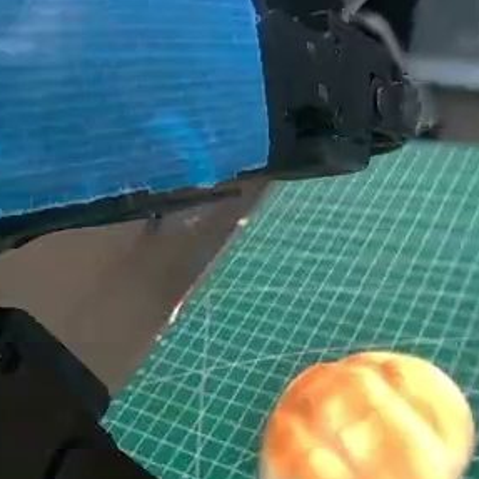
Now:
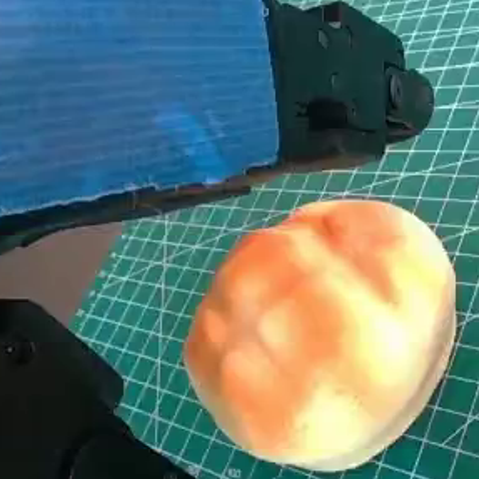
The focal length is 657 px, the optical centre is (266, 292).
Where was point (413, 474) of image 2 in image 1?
out of view
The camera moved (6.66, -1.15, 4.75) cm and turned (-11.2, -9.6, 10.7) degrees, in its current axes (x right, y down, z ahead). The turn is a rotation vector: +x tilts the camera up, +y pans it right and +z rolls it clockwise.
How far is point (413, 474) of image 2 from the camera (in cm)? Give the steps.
In image 1: out of view, so can't triangulate
Depth by eye ≈ 17.6 cm
